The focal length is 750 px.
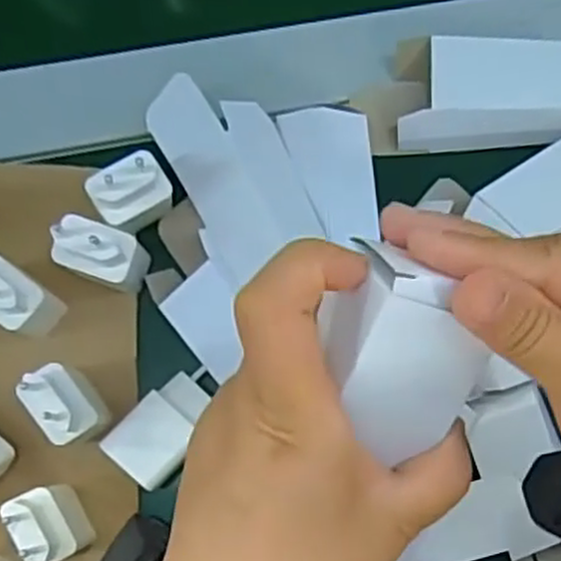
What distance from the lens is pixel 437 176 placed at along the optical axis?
0.471m

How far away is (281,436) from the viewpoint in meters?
0.202

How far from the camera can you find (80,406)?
40.8 centimetres

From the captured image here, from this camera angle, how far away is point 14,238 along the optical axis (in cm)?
47.7

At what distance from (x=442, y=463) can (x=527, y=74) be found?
30.0 cm

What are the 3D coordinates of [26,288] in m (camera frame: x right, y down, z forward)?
(-0.128, 0.008, 0.420)

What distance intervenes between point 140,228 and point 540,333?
1.031ft

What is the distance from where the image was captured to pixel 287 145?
0.455 metres

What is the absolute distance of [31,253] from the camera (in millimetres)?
476

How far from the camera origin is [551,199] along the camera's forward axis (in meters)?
0.416

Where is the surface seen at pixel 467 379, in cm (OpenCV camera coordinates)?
(5.8, 3.0, 22.3)

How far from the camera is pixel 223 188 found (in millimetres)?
442

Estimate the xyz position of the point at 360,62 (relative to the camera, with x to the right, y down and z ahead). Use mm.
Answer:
(53, -129, 495)

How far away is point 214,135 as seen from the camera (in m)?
0.448

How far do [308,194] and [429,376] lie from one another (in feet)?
0.766

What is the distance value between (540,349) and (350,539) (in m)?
0.076

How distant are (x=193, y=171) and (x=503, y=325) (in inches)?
11.39

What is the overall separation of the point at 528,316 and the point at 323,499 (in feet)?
0.247
